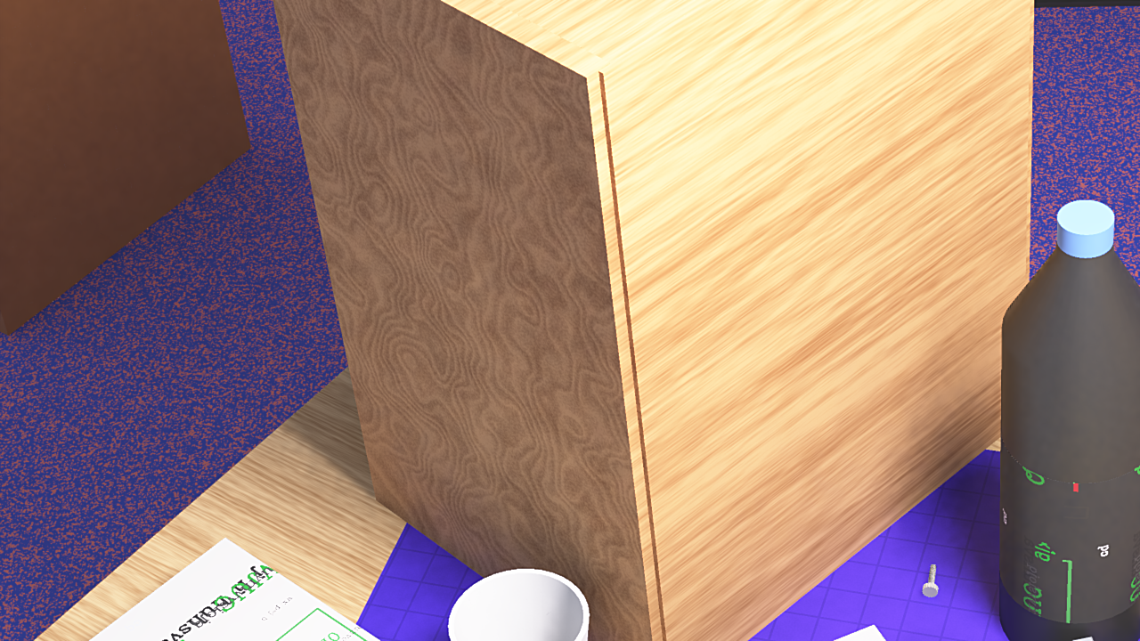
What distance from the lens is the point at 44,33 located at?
113.96 inches

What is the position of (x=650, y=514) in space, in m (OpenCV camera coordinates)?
(0.046, 0.110, 1.482)

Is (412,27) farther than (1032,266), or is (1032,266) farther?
(1032,266)

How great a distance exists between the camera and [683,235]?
138.7 cm

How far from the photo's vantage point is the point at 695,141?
4.460 ft

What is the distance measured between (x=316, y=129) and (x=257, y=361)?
1436mm

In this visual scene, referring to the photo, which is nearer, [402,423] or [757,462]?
[757,462]

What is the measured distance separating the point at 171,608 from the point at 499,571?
0.206 meters

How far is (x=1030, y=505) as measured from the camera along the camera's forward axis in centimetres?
149.8

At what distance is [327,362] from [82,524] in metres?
0.337

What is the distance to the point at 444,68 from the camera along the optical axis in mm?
1380

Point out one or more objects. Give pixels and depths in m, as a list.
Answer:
- bolt [931,587]: 1.620 m

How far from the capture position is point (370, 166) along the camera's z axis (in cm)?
150.1

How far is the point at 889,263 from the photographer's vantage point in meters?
1.541

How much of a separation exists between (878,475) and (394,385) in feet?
1.011

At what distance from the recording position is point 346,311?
5.333ft

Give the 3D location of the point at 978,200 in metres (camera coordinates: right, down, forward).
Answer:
(0.247, -0.072, 1.581)

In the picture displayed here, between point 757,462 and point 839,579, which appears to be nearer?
point 757,462
